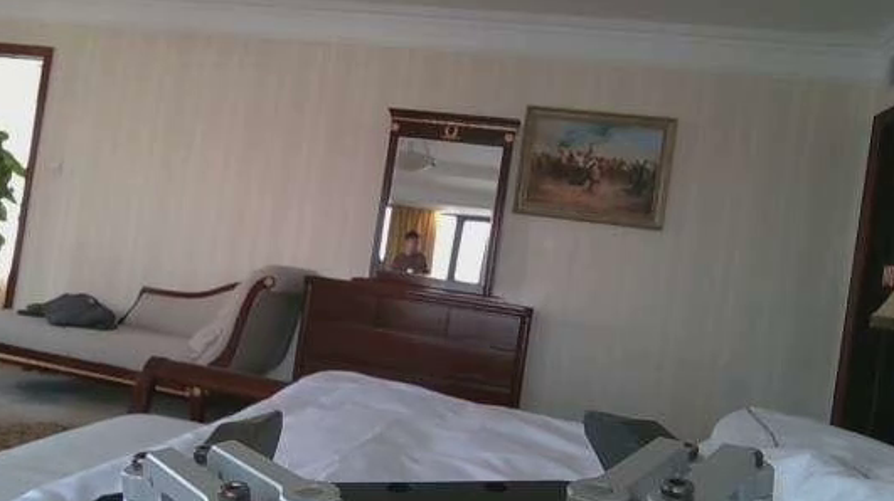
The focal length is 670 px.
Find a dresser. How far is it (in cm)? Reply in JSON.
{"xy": [453, 343], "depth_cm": 322.3}
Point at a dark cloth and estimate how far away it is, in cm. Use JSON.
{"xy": [79, 310], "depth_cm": 360.0}
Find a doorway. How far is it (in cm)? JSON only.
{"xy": [0, 83], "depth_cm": 453.0}
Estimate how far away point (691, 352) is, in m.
3.436
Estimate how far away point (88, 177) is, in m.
4.120
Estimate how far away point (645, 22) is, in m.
3.509
